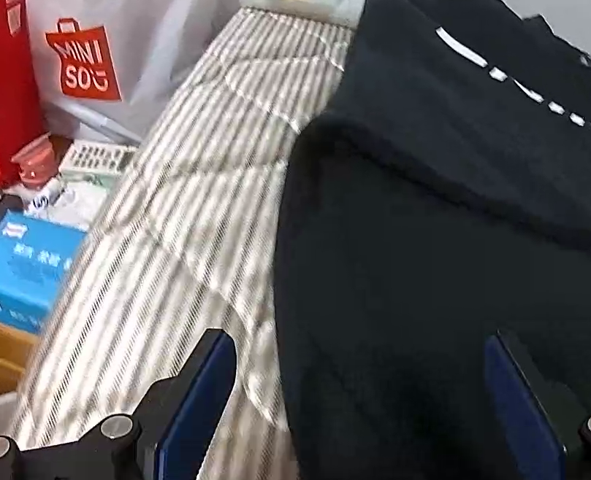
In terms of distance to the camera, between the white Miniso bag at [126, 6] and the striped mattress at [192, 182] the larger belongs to the white Miniso bag.
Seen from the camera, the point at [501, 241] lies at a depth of 255 mm.
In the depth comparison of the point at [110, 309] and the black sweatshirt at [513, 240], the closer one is the point at [110, 309].
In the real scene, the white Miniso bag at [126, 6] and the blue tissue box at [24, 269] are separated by 264 mm, point to point.
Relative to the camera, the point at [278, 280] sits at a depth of 216 mm.
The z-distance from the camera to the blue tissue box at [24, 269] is 328 mm.
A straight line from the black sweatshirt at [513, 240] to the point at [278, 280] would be 151 mm long.
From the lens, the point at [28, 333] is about 345 mm away.
